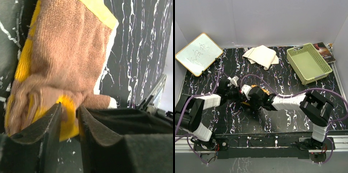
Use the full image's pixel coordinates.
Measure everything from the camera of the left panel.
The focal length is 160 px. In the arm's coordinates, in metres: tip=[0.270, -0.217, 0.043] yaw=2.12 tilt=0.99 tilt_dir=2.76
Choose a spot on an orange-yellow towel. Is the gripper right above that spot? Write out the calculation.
Orange-yellow towel: at (64, 54)
Spot straight below the gripper: (47, 99)
Offset right in the picture ≈ 0.002 m
Offset up in the picture ≈ 0.050 m
Picture right, in the arm's axes = (cos(yaw), sin(yaw)) = (cos(2.12), sin(2.12)) = (-0.522, 0.853)
Picture up, in the arm's axes = (-sin(yaw), cos(yaw)) = (-0.853, -0.522)
Move = offset right · picture right + offset up · picture up = 0.002 · (-0.522, 0.853) + 0.050 · (-0.853, -0.522) = (-0.044, -0.024) m
Target = tip + move = (0.270, -0.217) + (-0.044, -0.024) = (0.226, -0.241) m
Distance to move = √((-0.044)² + (-0.024)²) = 0.050 m
Lined up (within 0.02 m)? 0.050 ≥ 0.02, so no
